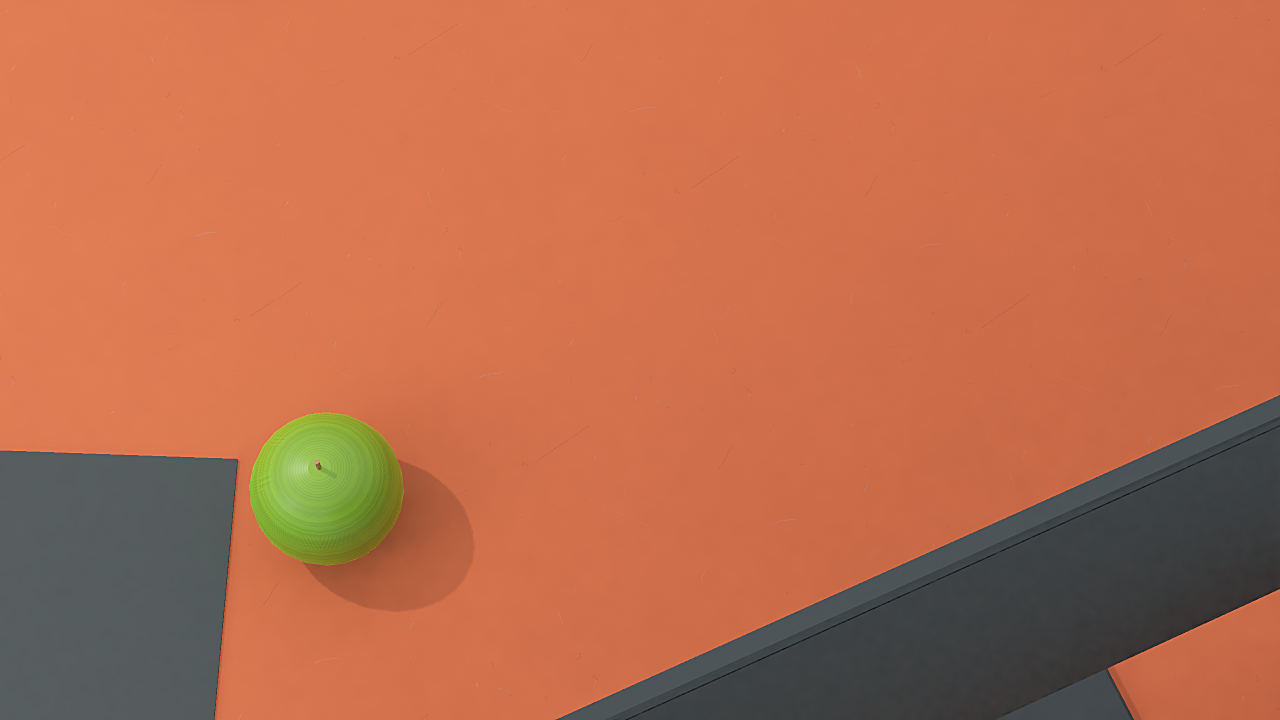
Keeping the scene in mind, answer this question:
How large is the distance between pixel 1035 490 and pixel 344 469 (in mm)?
360

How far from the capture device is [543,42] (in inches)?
60.19

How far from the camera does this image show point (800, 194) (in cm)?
149.8

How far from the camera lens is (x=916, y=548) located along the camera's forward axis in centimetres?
143.1

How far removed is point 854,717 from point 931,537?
12.93 inches

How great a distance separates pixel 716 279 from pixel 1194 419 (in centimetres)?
26.3

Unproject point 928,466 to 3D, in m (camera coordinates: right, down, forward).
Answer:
(0.151, 0.056, 1.446)

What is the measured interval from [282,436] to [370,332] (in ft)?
0.35

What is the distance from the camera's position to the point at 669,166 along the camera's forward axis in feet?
4.93

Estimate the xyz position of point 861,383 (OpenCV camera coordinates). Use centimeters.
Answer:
(11.7, 1.2, 146.2)

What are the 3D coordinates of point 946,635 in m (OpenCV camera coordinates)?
(0.115, 0.104, 1.042)

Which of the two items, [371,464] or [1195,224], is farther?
[1195,224]

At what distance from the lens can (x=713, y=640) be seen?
1.42 meters

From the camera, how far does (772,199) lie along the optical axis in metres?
1.50

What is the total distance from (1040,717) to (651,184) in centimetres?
35.5

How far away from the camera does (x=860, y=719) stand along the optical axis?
3.693 feet

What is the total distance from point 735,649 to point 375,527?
19.15 inches

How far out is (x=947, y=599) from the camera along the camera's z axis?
3.215 feet

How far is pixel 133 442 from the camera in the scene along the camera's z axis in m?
1.45

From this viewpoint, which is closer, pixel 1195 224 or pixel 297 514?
pixel 297 514
